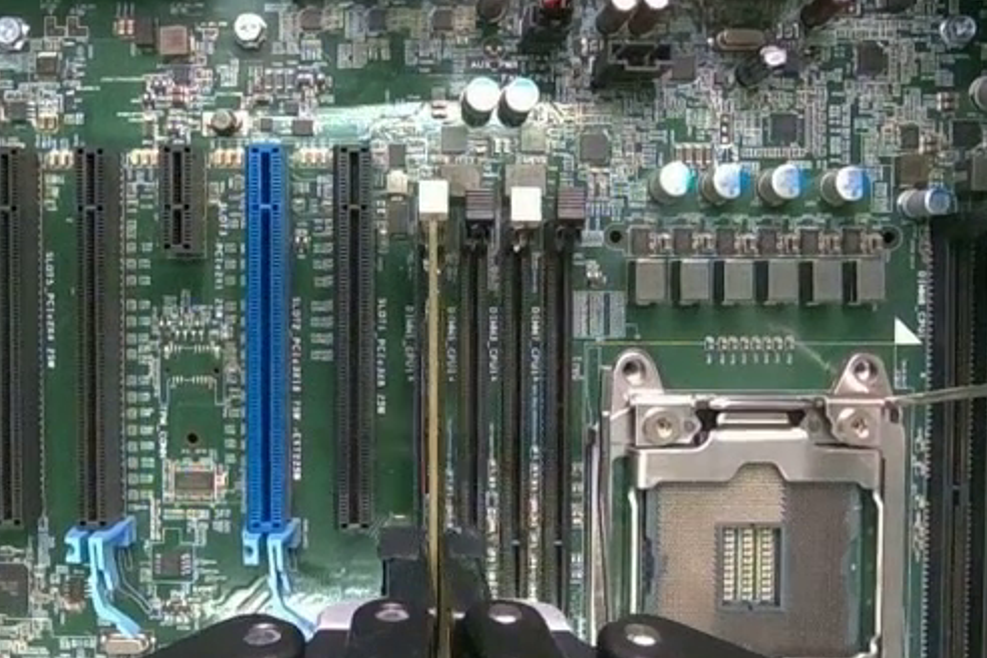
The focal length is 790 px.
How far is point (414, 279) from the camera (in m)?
0.191
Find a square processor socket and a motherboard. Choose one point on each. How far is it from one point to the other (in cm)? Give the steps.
Square processor socket: at (757, 506), depth: about 18.9 cm
Motherboard: at (319, 265), depth: about 19.3 cm
Gap across the image: about 12.1 cm
Depth gap = 19.3 - 18.9 = 0.4 cm
Straight-line distance = sqrt(gap across the image^2 + depth gap^2) = sqrt(12.1^2 + 0.4^2) = 12.1 cm
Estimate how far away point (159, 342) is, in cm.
19.3
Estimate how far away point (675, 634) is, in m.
0.101
